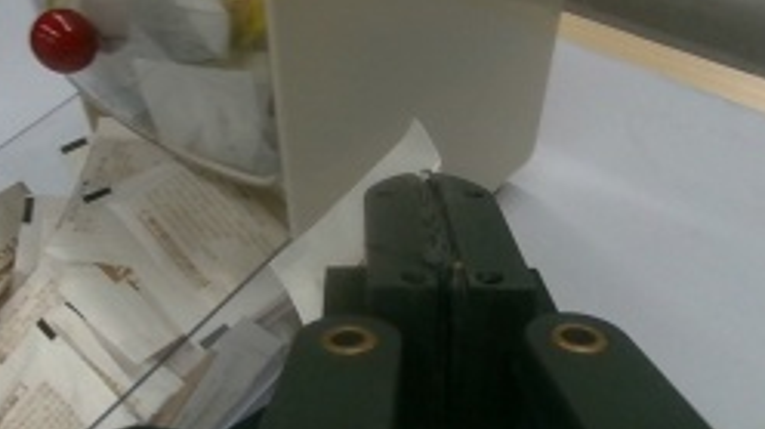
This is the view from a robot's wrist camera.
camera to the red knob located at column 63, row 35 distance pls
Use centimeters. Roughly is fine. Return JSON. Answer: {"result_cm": 18}
